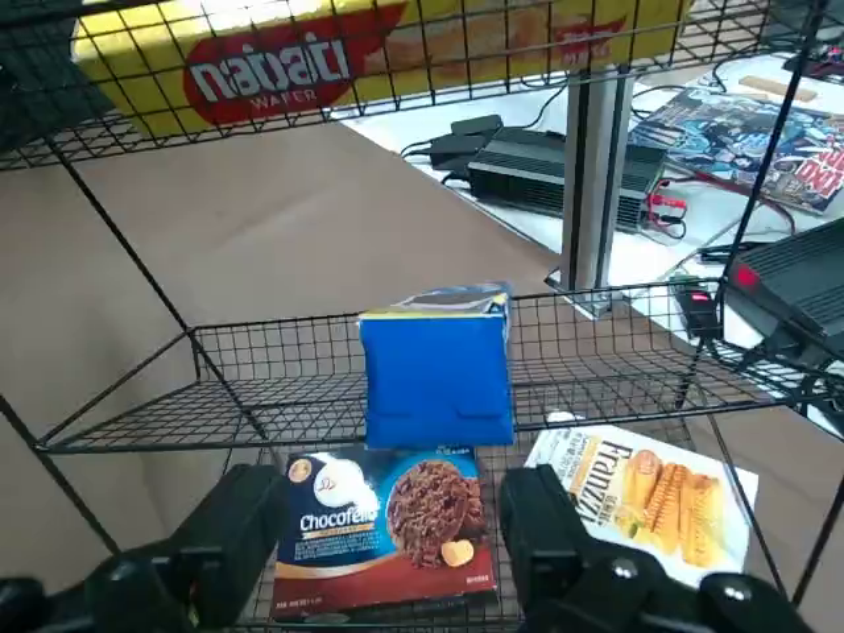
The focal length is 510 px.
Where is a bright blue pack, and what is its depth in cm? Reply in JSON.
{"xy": [435, 346], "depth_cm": 19.3}
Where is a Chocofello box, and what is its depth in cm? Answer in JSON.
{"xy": [385, 526], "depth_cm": 37.3}
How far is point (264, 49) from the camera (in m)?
0.161
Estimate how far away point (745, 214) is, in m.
0.307
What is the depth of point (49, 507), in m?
0.501
